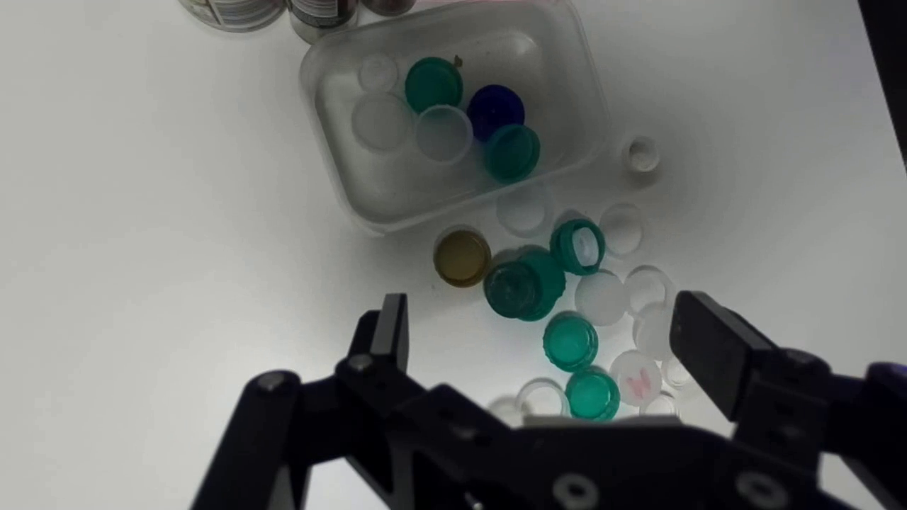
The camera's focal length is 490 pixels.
The distance from the camera to the loose green caps is thirty-five centimetres.
The depth of the brown cap near <463, 258> is thirty-four centimetres.
The brown cap near <463, 258> is roughly four centimetres across.
From the viewpoint of this photo, the tabletop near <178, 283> is thirty-one centimetres away.
From the image, the width of one of the loose green caps is estimated at four centimetres.
